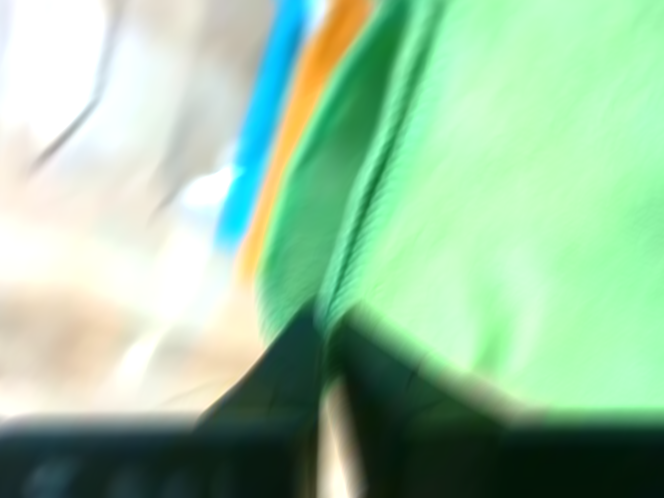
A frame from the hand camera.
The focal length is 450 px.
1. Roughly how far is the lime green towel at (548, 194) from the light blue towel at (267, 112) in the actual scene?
The real-world distance between the lime green towel at (548, 194) and the light blue towel at (267, 112) is approximately 108 mm.
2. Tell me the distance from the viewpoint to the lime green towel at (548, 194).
By my estimate, the lime green towel at (548, 194) is 172 mm from the camera.
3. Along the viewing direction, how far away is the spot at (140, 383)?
The estimated depth of the spot at (140, 383) from the camera is 215 mm.
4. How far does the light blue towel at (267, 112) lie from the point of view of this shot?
From the viewpoint of this photo, the light blue towel at (267, 112) is 166 mm away.
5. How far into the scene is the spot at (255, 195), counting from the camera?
The scene depth at the spot at (255, 195) is 174 mm.
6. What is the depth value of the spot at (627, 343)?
In camera coordinates, the spot at (627, 343) has a depth of 191 mm.
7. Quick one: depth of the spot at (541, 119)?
The spot at (541, 119) lies at roughly 163 mm from the camera.
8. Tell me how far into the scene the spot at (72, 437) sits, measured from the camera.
Looking through the camera, the spot at (72, 437) is about 32 mm away.
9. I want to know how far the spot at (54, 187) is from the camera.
The photo places the spot at (54, 187) at a depth of 175 mm.
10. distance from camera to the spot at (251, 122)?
In this image, the depth of the spot at (251, 122) is roughly 171 mm.
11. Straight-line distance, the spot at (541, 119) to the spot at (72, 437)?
The estimated distance from the spot at (72, 437) to the spot at (541, 119) is 171 mm.
